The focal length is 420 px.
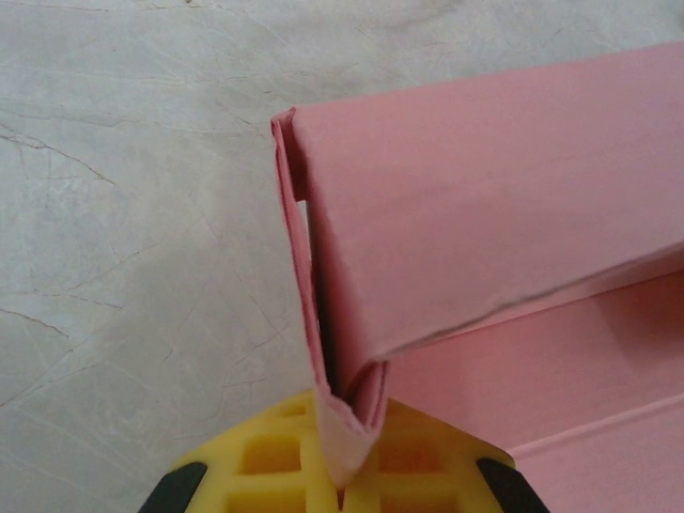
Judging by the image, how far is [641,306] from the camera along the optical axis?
0.503ft

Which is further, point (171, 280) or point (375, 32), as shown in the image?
point (375, 32)

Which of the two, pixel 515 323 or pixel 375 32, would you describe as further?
pixel 375 32

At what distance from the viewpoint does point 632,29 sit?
23.5 cm

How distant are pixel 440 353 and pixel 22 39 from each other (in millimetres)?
200

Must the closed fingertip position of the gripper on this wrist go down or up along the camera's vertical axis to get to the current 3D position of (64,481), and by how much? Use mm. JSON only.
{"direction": "down", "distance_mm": 28}

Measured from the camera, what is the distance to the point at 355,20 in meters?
0.20

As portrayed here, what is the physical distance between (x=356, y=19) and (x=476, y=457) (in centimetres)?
20.0

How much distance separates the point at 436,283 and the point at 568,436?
0.10 m

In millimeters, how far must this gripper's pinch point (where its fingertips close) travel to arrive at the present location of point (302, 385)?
46

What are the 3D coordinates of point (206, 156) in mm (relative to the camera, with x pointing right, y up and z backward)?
(-50, 39, -161)

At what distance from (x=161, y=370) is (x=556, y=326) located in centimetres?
13.4

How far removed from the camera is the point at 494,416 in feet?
0.44

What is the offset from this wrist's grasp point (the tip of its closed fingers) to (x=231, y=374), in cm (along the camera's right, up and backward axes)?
(-3.4, -0.2, -4.2)

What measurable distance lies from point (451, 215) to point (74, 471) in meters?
0.12

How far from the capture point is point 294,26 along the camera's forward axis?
192 millimetres

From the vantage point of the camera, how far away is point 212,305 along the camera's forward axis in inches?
5.57

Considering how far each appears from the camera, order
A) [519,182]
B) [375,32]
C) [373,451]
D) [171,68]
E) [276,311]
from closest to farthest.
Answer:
[373,451] < [519,182] < [276,311] < [171,68] < [375,32]

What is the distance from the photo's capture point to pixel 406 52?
198 millimetres

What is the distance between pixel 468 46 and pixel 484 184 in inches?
6.11

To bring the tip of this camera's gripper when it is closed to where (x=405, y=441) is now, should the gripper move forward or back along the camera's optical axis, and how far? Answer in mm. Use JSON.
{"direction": "back", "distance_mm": 23}

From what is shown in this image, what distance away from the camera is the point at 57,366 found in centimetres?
12.7

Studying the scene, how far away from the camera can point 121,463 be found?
0.396 feet

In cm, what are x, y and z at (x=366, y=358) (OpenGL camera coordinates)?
(0.5, -1.5, -6.4)

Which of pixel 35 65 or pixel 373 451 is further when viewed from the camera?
pixel 35 65

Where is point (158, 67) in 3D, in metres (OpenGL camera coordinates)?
(-0.073, 0.078, -0.171)

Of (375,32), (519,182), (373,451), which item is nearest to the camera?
(373,451)
